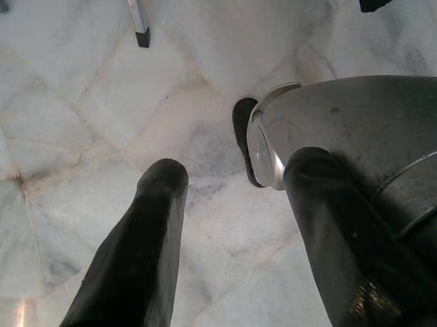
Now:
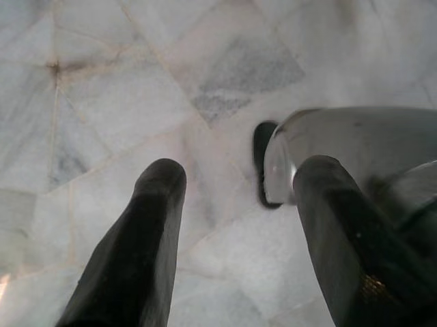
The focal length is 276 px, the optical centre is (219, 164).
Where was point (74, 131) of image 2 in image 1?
[55, 237]
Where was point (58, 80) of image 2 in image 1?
[25, 191]
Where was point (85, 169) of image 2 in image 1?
[77, 270]
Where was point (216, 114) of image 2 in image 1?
[192, 202]
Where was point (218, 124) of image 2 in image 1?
[196, 210]
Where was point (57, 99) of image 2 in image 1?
[30, 210]
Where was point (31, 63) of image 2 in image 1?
out of view
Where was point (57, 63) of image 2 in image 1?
[19, 175]
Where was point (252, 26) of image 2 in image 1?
[213, 109]
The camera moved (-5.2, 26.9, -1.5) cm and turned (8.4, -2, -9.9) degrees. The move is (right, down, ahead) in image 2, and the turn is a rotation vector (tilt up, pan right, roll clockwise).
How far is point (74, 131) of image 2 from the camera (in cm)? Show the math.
Match in image 1: (55, 237)
Lens distortion: small
Corrected for the turn = (55, 237) rotated by (-8.4, 2, 9.9) degrees = (47, 250)
Disparity in y = 250 − 131 = 119 px
Pixels from centre = 250 − 164 = 86 px
Depth = (focal length × move down − pixels from centre × move ahead) / disparity = (276 × 26.9 − 86 × (-1.5)) / 119 = (7424.4 − (-129)) / 119 = 7553.4 / 119 = 63.5 cm
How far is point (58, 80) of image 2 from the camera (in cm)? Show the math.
Match in image 1: (25, 191)
Lens distortion: small
Corrected for the turn = (25, 191) rotated by (-8.4, 2, 9.9) degrees = (31, 198)
Disparity in y = 198 − 80 = 118 px
Pixels from centre = 198 − 164 = 34 px
Depth = (focal length × move down − pixels from centre × move ahead) / disparity = (276 × 26.9 − 34 × (-1.5)) / 118 = (7424.4 − (-51)) / 118 = 7475.4 / 118 = 63.4 cm
